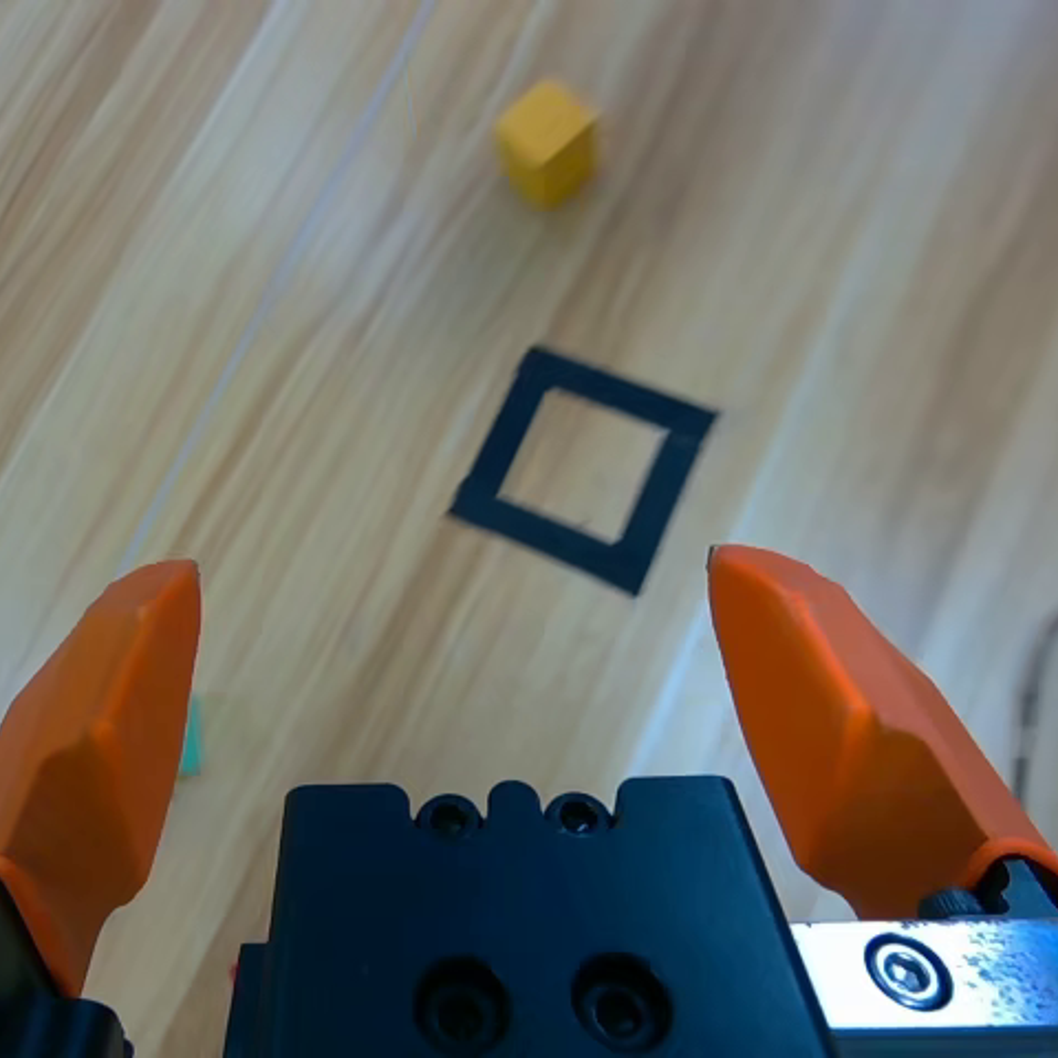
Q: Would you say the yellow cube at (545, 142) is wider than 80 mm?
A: no
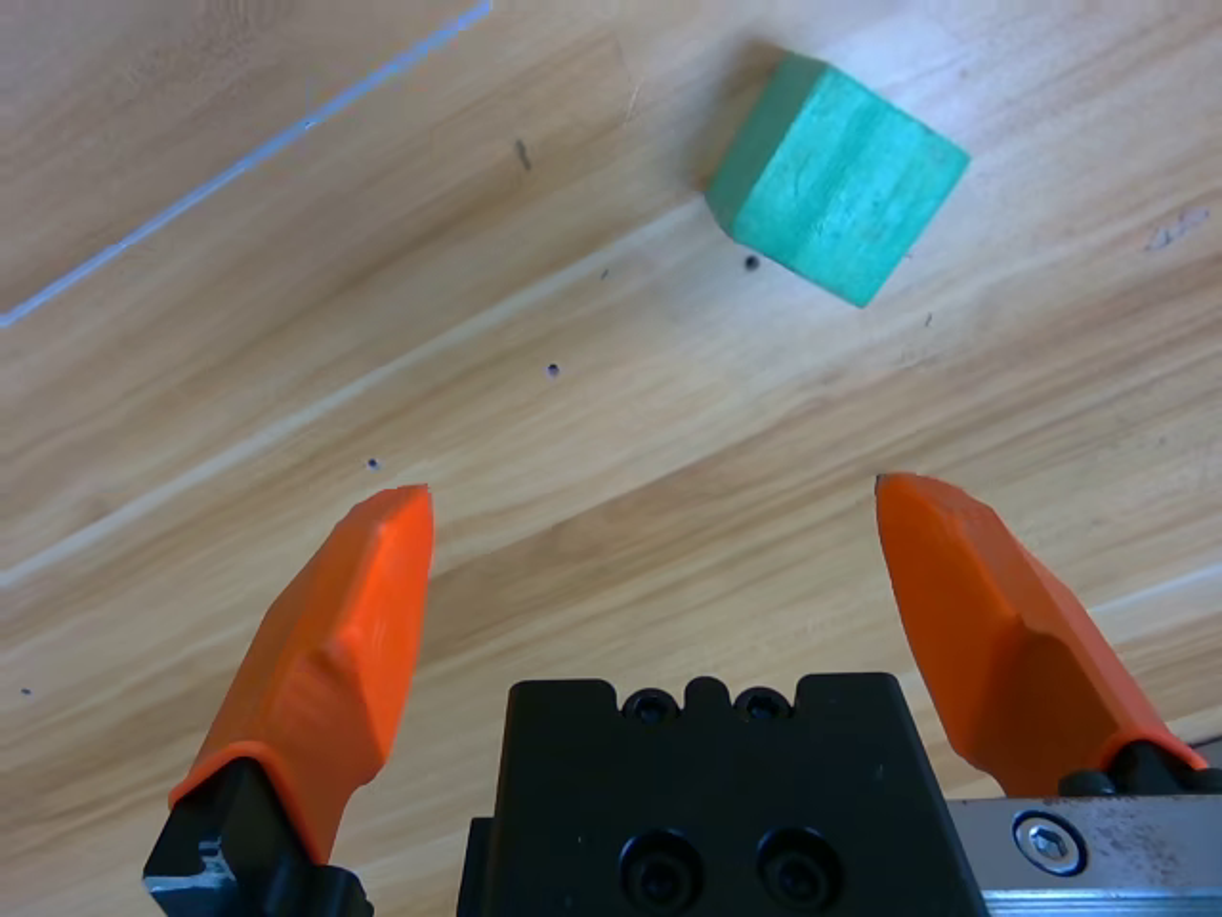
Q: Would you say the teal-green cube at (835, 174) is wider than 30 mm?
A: yes
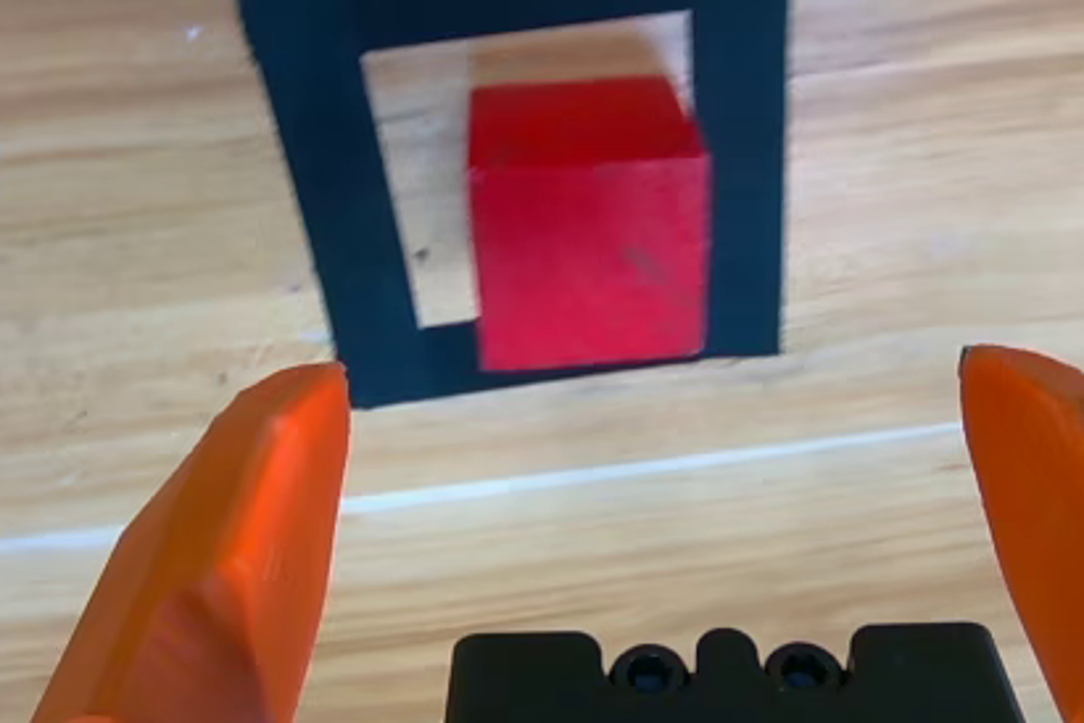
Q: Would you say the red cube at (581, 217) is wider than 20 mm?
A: yes
